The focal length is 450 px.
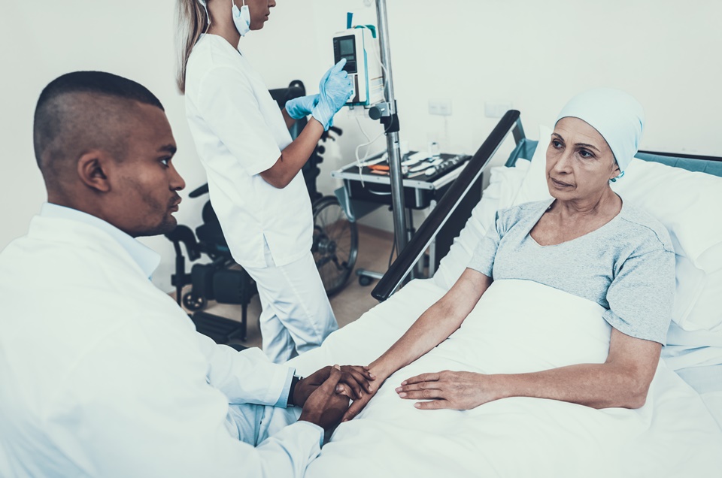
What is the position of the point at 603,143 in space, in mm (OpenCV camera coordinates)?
(592, -234, 1099)

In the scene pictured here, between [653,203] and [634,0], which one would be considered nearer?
[653,203]

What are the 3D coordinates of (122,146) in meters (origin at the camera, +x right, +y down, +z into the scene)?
(-0.37, -0.14, 0.69)

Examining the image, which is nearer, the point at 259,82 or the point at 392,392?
the point at 392,392

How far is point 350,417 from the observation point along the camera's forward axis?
3.51 ft

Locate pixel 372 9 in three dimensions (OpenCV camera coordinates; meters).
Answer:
(0.07, -1.36, 2.66)

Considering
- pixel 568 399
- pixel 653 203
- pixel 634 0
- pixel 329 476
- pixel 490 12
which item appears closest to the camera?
pixel 329 476

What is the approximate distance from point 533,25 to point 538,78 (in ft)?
0.77

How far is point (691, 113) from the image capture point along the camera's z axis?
176cm

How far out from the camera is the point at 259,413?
1.10 m

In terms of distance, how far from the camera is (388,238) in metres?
3.31

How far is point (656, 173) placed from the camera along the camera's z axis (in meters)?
1.46

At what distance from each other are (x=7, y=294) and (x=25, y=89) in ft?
6.95

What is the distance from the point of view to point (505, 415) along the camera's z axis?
0.91 metres

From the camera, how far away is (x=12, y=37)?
2.14 m

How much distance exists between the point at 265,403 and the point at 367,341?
0.37 meters

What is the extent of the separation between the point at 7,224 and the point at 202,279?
985mm

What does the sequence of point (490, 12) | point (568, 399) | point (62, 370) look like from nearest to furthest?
1. point (62, 370)
2. point (568, 399)
3. point (490, 12)

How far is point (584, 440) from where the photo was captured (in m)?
0.88

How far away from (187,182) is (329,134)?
3.09 ft

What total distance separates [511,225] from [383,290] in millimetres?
428

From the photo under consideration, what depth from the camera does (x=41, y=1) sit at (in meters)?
2.18
